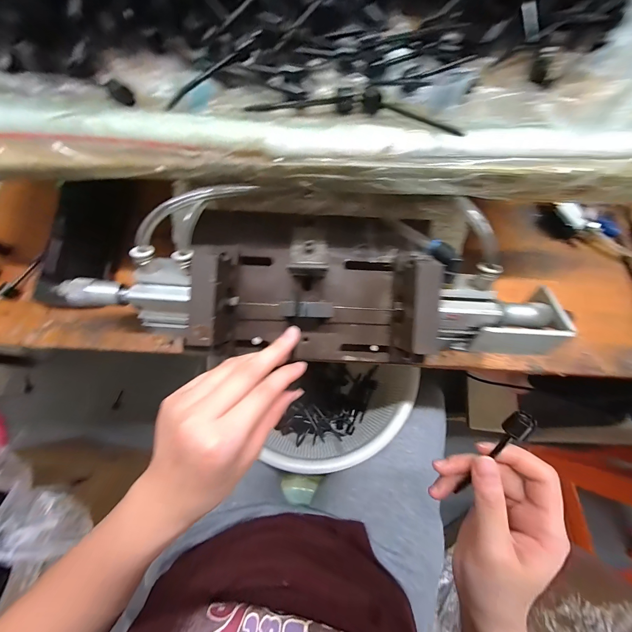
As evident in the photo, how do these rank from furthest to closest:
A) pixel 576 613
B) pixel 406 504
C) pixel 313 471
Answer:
pixel 576 613, pixel 313 471, pixel 406 504

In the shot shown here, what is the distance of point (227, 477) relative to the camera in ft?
0.579

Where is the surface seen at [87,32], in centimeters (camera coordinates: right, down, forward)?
(-18.0, -22.3, 21.8)

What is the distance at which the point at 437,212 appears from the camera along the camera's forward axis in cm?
29.8

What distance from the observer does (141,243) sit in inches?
8.34

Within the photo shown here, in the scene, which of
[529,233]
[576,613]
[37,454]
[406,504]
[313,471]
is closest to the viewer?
[529,233]

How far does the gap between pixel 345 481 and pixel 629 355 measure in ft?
1.279

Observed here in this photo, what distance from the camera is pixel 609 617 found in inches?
17.86

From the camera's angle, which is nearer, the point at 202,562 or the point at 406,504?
the point at 202,562

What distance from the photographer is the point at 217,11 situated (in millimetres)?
220

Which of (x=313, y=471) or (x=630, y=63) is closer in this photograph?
(x=630, y=63)

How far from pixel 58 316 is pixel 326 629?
1.268 feet

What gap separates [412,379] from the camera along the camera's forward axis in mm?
477

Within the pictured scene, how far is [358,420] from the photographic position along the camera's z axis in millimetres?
543

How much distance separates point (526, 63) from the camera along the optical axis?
0.234 meters

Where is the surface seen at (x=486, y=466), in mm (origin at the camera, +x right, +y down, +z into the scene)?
(120, 106, 196)

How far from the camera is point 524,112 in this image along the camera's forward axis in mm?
190

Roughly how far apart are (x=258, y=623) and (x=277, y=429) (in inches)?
12.78

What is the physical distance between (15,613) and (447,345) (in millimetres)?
392

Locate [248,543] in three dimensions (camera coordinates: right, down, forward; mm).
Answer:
(-76, 257, 313)

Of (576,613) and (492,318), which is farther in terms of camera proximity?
(576,613)

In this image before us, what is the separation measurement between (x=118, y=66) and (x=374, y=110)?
20.6 centimetres

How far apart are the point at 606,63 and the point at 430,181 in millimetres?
172
